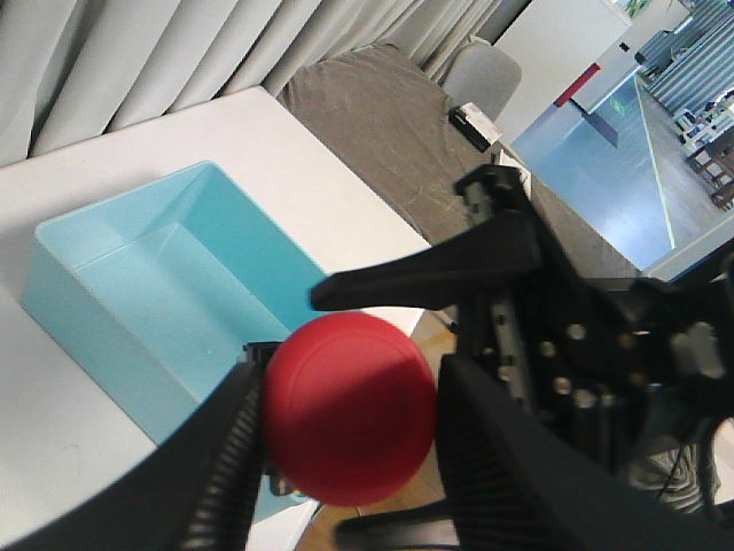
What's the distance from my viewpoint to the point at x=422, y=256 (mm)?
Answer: 205 mm
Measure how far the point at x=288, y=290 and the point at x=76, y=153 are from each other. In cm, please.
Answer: 30.1 cm
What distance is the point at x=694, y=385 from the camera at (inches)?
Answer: 7.8 in
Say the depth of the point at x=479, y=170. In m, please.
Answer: 0.231 m
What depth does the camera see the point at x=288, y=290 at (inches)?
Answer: 26.8 in
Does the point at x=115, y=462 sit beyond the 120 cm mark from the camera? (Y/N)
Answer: N
